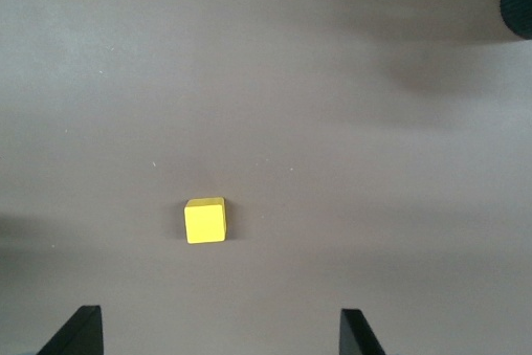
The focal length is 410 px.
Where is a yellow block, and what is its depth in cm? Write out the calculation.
Position in the image: (205, 212)
Opposite edges: (186, 221), (224, 219)
Size in pixels = sqrt((224 - 186)^2 + (221 - 219)^2) = 38 px
True size ≈ 5.0 cm
Depth = focal length * true size / size in pixels = 410 * 5.0 / 38 = 53.9 cm
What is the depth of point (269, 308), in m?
0.60
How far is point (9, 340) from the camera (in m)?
0.61
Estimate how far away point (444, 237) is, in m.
0.58
